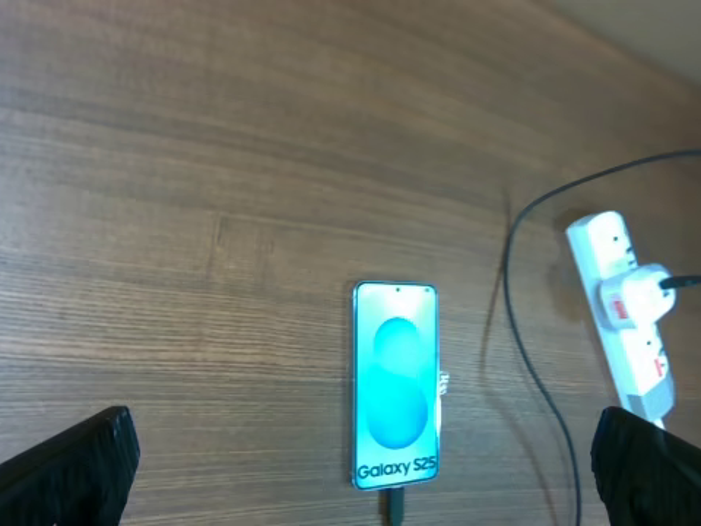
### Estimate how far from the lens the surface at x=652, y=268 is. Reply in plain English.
Somewhere near 0.418 metres.

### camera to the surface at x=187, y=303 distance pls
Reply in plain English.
It's 0.303 metres away.

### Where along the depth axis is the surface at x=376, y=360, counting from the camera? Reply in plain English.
The camera is 0.344 metres from the surface at x=376, y=360.

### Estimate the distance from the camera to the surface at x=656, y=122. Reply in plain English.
That's 0.542 metres.

